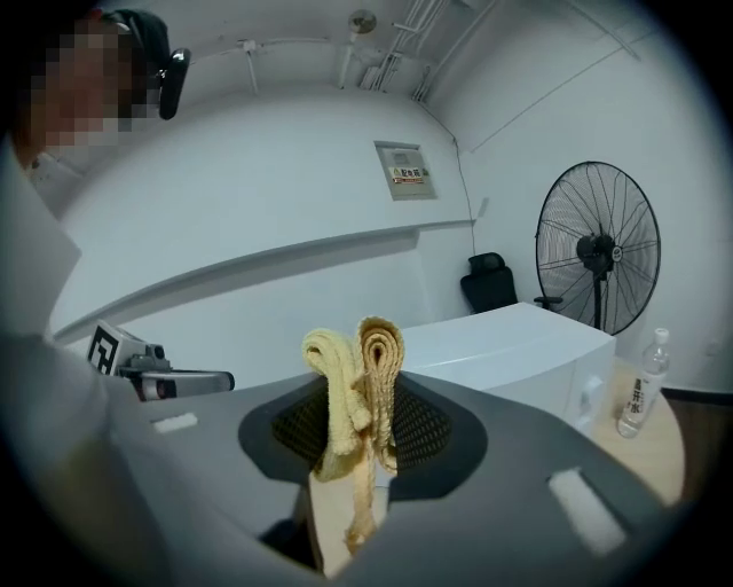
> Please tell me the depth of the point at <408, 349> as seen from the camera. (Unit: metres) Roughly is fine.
roughly 0.35 m
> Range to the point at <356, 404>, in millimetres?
roughly 79 mm
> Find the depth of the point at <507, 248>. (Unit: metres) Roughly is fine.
roughly 1.24 m
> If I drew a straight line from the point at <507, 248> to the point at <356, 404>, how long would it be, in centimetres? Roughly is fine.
roughly 174 cm
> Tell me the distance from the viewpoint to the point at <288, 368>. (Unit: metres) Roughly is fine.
roughly 1.06 m
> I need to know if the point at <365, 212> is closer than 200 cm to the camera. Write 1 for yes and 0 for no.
1
